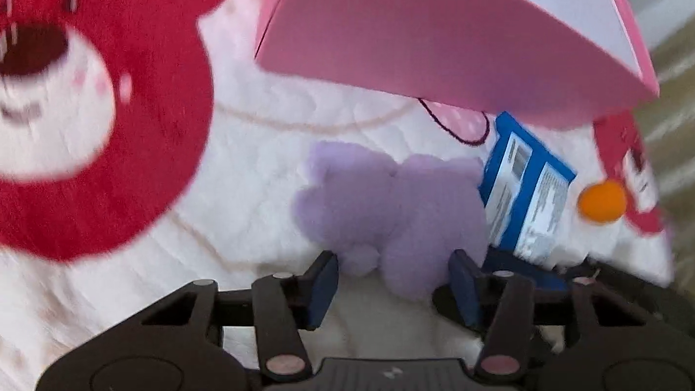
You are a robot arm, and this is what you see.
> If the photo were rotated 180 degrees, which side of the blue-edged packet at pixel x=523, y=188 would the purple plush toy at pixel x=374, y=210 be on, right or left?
right
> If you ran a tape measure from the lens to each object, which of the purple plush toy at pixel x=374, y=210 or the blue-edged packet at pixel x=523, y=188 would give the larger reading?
the blue-edged packet
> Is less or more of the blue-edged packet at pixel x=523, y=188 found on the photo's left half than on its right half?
less
